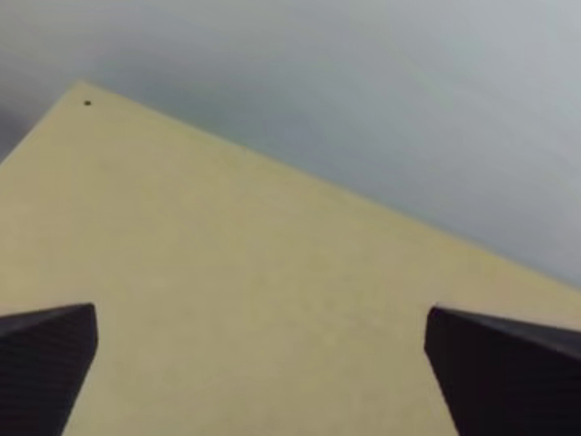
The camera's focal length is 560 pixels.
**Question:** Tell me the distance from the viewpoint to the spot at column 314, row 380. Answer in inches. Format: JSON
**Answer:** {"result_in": 14.8}

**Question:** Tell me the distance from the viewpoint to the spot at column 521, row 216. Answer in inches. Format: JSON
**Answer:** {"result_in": 23.8}

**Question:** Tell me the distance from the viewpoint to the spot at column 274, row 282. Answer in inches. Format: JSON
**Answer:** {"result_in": 16.7}

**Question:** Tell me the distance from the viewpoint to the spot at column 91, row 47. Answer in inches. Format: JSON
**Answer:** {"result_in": 21.4}

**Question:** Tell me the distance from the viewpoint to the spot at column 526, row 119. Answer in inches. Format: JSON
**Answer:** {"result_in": 20.8}

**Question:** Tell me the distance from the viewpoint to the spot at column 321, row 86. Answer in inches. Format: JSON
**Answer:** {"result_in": 21.3}

